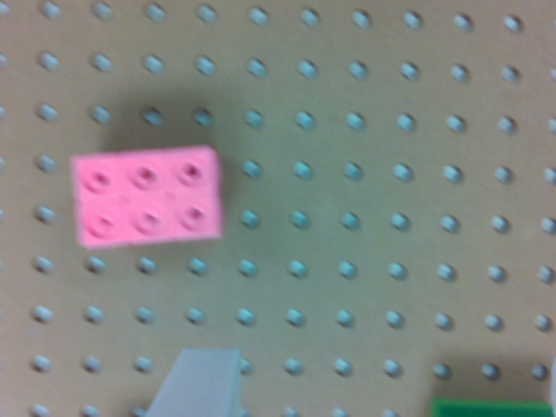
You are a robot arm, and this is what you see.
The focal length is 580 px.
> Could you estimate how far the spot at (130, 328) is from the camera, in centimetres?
29.3 centimetres
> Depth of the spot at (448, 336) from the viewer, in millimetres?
299 millimetres
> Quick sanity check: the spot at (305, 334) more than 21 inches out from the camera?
nope
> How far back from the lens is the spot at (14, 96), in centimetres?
28.7 centimetres
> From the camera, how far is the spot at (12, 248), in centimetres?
28.9 centimetres
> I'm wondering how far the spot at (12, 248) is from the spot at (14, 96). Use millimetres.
75 millimetres
